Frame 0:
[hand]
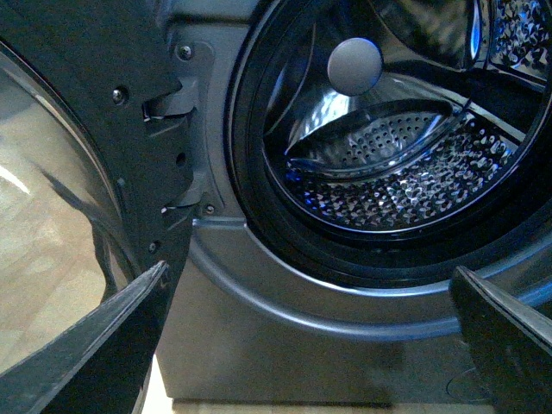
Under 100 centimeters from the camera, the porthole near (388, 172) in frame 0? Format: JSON {"value": true}
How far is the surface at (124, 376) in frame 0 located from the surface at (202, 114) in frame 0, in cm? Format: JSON {"value_cm": 25.7}
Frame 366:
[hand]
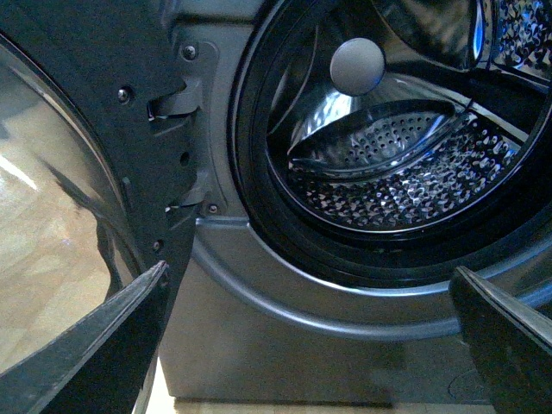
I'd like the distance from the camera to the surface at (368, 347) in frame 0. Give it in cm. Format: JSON {"value_cm": 48.7}
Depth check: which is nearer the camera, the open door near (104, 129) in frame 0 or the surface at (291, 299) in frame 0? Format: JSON {"value": "open door near (104, 129) in frame 0"}
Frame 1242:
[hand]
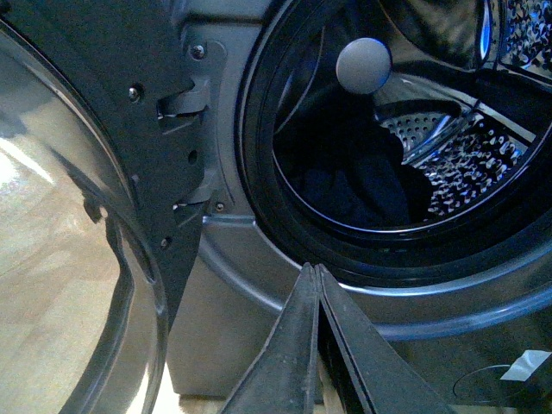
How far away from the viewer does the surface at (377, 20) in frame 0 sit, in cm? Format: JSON {"value_cm": 67.9}
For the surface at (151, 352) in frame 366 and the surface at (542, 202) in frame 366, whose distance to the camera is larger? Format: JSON {"value": "surface at (542, 202) in frame 366"}
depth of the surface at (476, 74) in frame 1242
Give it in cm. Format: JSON {"value_cm": 70.0}
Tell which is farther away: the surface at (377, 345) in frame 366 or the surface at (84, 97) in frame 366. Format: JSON {"value": "surface at (377, 345) in frame 366"}
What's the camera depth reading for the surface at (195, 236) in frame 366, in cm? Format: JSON {"value_cm": 38.2}
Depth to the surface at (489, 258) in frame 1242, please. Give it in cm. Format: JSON {"value_cm": 42.2}
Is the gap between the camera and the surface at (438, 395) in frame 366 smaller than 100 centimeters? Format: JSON {"value": true}
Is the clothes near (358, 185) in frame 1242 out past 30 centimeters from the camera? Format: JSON {"value": true}
